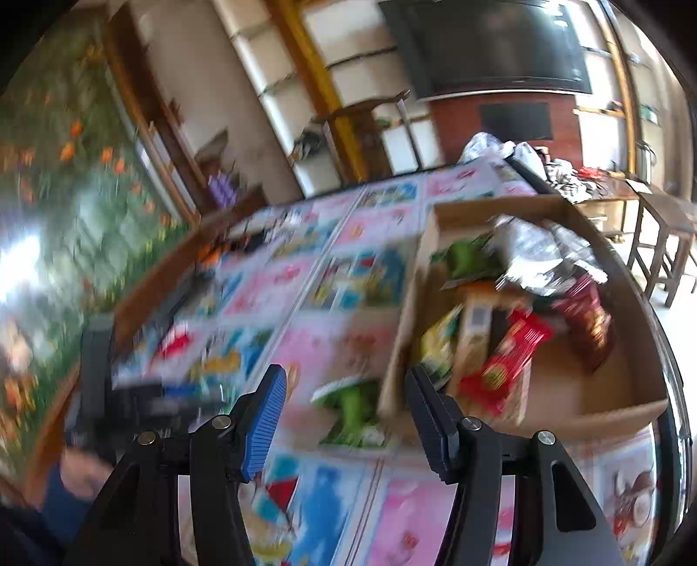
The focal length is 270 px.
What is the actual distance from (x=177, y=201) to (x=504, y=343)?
1699mm

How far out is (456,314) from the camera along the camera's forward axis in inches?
7.28

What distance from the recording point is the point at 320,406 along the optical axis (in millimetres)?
216

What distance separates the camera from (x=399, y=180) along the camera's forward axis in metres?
0.599

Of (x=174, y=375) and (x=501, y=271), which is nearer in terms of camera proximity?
(x=501, y=271)

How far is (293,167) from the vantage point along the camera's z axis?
1.455 m

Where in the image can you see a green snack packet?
(353, 409)

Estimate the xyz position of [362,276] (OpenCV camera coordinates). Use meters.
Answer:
(0.024, -0.030, 0.339)

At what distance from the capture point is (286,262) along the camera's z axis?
45.5 cm

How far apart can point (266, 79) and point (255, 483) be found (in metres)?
1.864

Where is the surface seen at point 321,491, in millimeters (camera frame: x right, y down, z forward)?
(-16, 137, 157)

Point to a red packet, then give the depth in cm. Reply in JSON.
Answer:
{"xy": [505, 365], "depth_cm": 13.4}

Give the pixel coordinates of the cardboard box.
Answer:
(610, 413)

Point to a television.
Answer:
(487,44)

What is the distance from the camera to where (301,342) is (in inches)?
11.27

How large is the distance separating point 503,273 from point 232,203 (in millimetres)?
1721

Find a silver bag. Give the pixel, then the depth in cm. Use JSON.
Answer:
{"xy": [539, 251], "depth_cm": 17.7}

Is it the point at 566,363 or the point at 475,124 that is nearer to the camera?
the point at 566,363

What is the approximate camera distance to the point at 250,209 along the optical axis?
65.62 inches

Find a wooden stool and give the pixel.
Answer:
[662, 234]

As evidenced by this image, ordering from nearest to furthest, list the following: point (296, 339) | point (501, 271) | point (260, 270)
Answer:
point (501, 271), point (296, 339), point (260, 270)

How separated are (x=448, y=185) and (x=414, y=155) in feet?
2.299

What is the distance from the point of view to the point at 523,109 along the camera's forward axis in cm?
101.8
